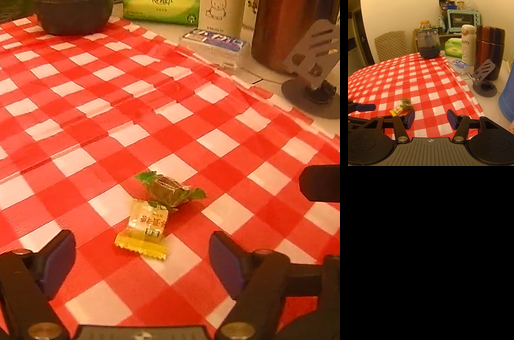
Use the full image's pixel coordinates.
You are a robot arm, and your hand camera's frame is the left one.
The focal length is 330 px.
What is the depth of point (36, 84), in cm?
35.2
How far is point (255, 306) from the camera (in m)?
0.068
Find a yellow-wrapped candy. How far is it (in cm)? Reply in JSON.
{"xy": [144, 228], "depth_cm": 19.9}
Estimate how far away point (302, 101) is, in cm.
34.8
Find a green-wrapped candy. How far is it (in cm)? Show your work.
Position in the image: (170, 188)
Opposite edges: (162, 206), (173, 178)
Apparent span = sqrt((173 - 162)^2 + (206 - 178)^2) = 30 px
True span: about 2.1 cm
Distance = focal length * true span / apparent span = 330 * 2.1 / 30 = 23.1 cm
